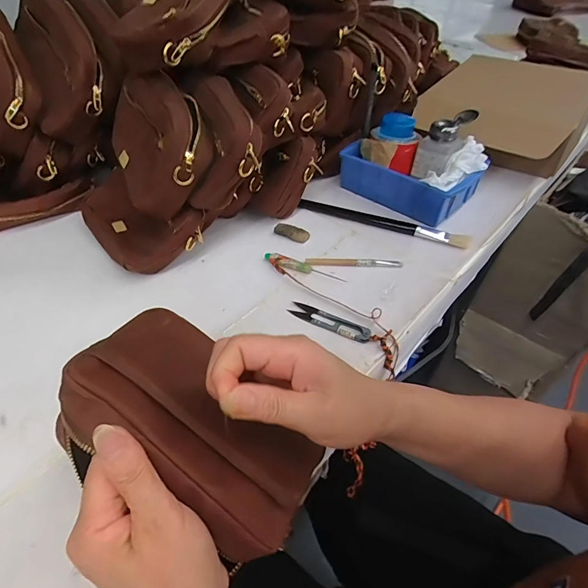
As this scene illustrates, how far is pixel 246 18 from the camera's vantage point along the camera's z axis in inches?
21.35

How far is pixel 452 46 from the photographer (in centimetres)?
137.4

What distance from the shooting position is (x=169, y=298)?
0.486 m

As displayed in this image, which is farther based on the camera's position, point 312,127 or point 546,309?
point 546,309

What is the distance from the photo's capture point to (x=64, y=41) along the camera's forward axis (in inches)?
20.80

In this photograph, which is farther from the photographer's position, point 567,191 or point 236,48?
point 567,191

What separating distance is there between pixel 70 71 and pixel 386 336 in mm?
530

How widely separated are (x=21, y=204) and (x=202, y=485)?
0.555 m

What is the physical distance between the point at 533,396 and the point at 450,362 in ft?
0.675

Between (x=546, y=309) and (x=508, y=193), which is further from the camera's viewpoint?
(x=546, y=309)

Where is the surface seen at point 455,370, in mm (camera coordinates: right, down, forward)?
(434, 208, 1070)

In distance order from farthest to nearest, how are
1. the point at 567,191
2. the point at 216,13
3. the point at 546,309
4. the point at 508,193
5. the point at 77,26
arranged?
the point at 567,191 > the point at 546,309 > the point at 508,193 > the point at 77,26 > the point at 216,13

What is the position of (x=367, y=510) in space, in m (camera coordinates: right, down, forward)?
(0.091, 0.273, 0.490)

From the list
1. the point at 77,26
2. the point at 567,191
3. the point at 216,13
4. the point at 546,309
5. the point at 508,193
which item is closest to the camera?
the point at 216,13

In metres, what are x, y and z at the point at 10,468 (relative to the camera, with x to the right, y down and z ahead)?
(-0.256, 0.157, 0.343)

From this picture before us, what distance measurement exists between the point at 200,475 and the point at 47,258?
0.468 metres

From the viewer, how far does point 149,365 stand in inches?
10.45

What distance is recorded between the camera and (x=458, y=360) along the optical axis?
1.068 metres

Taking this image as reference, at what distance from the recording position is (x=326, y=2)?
0.571 metres

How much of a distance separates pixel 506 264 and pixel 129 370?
0.881 meters

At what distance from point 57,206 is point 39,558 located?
48.3 centimetres

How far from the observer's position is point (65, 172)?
61.3 centimetres

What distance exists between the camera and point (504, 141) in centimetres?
79.0
